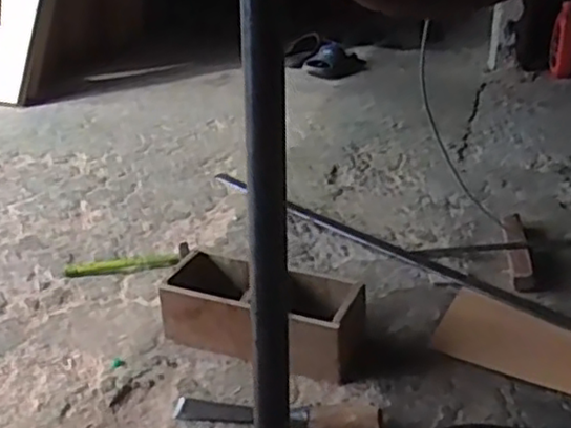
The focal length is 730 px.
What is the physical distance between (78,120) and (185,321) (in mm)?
1078

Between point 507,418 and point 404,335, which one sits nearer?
point 507,418

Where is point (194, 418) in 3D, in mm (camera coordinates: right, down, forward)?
(-125, 280, 998)

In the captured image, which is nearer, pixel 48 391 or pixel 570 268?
pixel 48 391

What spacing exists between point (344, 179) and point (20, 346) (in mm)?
805

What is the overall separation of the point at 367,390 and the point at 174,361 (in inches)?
11.87

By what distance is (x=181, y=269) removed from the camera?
45.17 inches

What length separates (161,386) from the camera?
1075mm

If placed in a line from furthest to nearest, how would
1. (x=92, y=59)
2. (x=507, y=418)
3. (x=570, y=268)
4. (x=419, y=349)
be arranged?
1. (x=92, y=59)
2. (x=570, y=268)
3. (x=419, y=349)
4. (x=507, y=418)

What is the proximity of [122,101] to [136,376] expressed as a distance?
1217mm

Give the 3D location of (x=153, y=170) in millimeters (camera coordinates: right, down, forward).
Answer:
(-317, -105, 1750)

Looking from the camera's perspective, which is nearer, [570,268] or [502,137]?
[570,268]

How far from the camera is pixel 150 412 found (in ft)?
3.404

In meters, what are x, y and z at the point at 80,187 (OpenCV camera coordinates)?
(-0.474, -0.062, 1.677)

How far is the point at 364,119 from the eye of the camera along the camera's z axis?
1982 millimetres

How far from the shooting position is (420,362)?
1.075 metres

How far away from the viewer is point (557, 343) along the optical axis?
3.530 feet

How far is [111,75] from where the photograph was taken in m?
2.372

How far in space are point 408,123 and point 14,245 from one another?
1052 mm

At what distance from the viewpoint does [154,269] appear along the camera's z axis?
1.378m

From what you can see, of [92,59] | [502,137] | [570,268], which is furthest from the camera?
[92,59]

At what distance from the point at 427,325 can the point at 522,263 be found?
244mm

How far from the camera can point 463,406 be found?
99.4 cm
